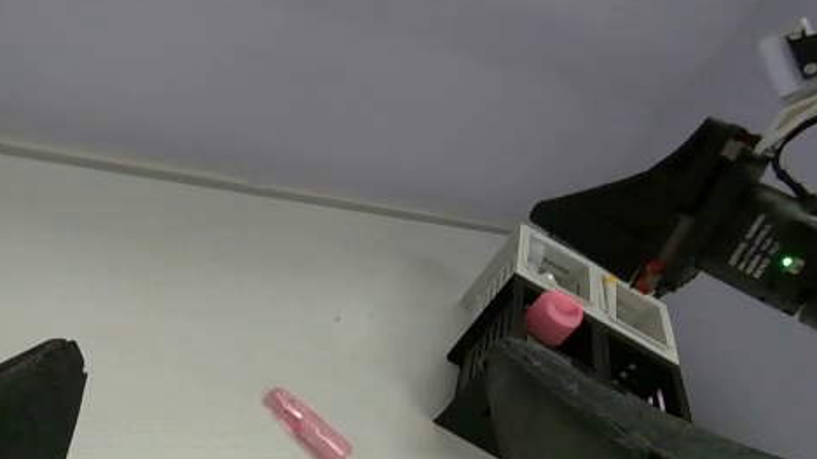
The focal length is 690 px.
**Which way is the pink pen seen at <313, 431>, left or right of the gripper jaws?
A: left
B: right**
B

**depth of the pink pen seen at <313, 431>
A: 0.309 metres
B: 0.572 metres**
B

